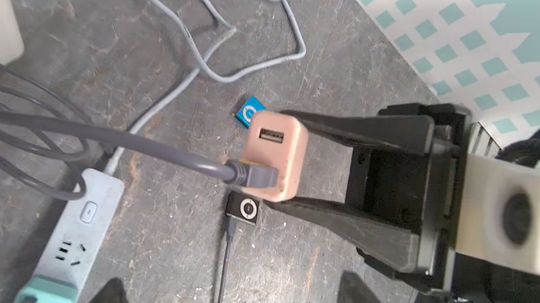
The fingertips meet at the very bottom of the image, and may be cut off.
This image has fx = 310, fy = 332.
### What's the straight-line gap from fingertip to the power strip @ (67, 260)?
~25.2cm

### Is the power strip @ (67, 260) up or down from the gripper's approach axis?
Down

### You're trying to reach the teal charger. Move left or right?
Left

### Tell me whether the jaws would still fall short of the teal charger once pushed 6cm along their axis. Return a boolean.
True

